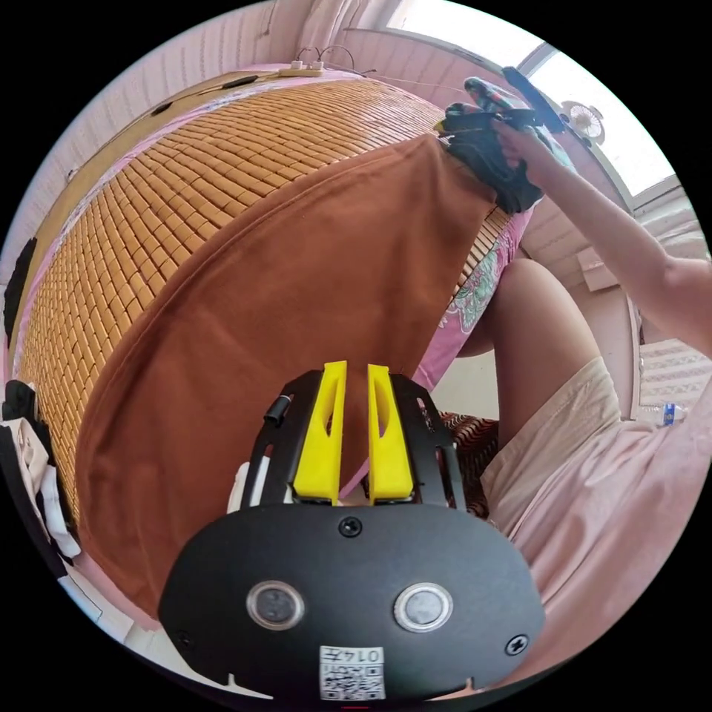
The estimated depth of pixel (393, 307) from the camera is 21 centimeters.
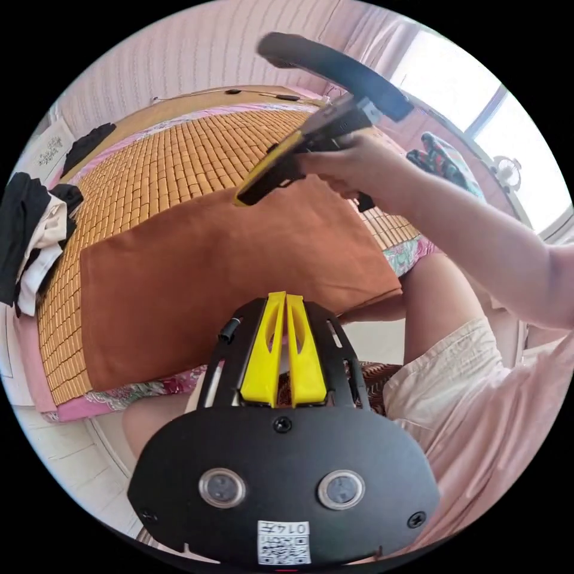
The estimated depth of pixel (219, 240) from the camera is 22 centimeters.
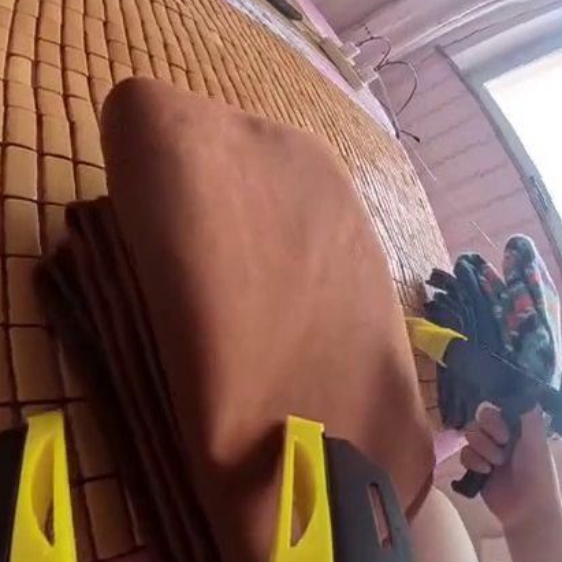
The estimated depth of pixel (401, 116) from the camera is 178 centimeters.
